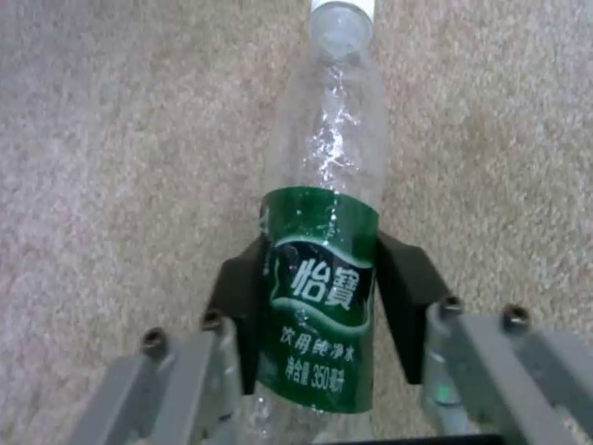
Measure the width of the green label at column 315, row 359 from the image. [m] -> The green label at column 315, row 359: about 0.04 m.
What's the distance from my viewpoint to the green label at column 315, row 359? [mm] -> Looks like 91 mm.
